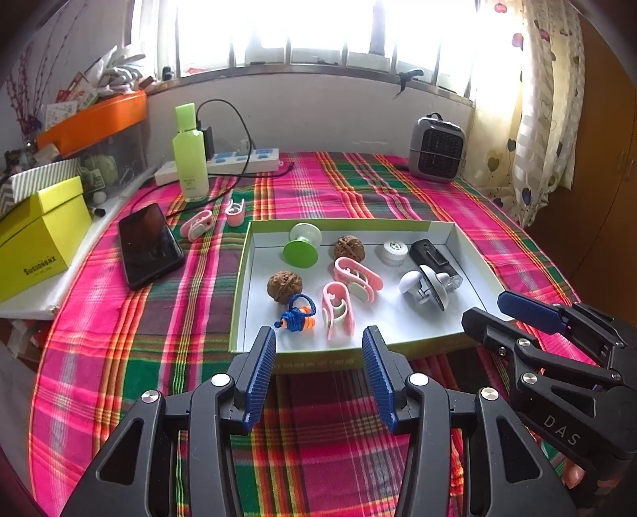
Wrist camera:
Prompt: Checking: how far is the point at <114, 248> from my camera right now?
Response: 25.4 centimeters

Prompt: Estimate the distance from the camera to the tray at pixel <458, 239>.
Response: 25.8 centimeters

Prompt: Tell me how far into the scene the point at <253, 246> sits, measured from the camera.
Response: 25.5 centimeters

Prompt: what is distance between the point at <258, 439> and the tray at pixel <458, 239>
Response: 28.6 centimeters

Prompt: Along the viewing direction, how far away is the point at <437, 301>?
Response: 19.8 centimeters

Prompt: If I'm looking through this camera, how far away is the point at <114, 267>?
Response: 22.9 centimeters

